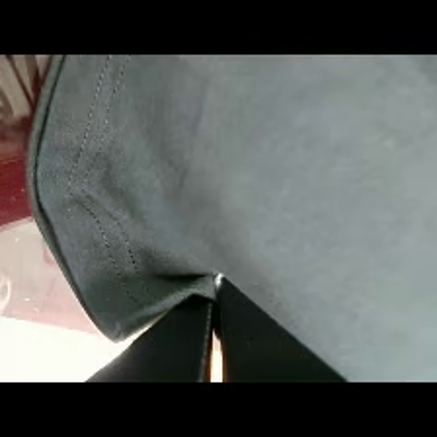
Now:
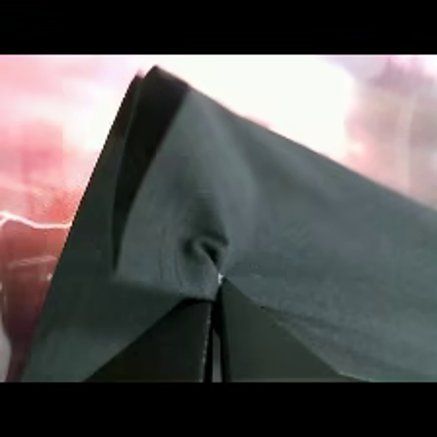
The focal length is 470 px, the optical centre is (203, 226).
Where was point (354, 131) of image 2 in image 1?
out of view
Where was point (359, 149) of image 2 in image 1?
out of view
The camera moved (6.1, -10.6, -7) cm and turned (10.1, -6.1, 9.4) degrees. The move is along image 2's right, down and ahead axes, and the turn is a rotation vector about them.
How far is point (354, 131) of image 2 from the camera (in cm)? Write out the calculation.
Match in image 1: out of view, so can't triangulate
Depth ≈ 27.4 cm
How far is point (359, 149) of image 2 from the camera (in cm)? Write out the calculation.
Match in image 1: out of view, so can't triangulate
Depth ≈ 27.7 cm
